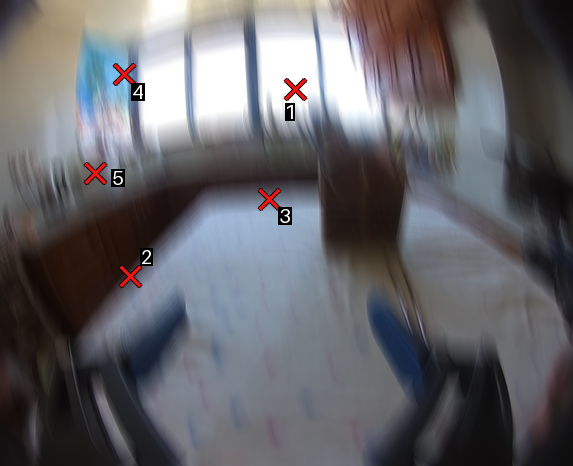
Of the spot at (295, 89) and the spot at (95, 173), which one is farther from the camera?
The spot at (295, 89) is further.

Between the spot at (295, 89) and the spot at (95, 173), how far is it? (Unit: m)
Looks like 1.8 meters.

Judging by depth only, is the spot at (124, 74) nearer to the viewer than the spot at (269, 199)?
No

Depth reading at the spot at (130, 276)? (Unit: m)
1.0 meters, roughly.

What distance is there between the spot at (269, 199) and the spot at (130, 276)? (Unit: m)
Looks like 0.9 meters.

